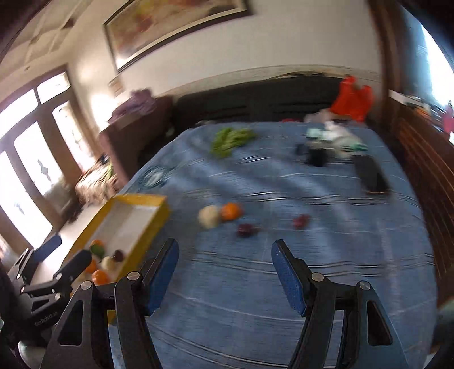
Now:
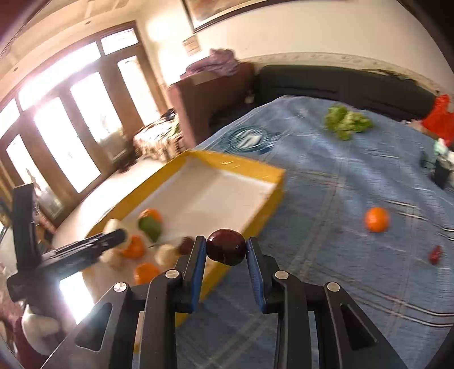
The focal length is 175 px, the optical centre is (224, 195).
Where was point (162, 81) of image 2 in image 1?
[93, 124]
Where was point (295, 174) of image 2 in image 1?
[180, 197]
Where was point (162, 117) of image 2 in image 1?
[98, 161]
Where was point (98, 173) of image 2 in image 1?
[51, 226]
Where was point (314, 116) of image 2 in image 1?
[206, 143]
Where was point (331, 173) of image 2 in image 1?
[205, 188]
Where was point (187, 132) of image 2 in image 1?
[120, 174]
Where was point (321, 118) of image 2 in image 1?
[210, 143]
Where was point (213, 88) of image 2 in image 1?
[136, 129]
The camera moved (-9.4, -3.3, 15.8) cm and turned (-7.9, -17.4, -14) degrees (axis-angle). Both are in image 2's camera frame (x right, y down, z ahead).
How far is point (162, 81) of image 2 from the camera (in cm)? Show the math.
Match in image 1: (93, 124)
Lens distortion: too large to triangulate
Depth by eye ≈ 258.5 cm
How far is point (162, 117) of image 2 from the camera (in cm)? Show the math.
Match in image 1: (98, 161)
Lens distortion: too large to triangulate
Depth by eye ≈ 257.9 cm
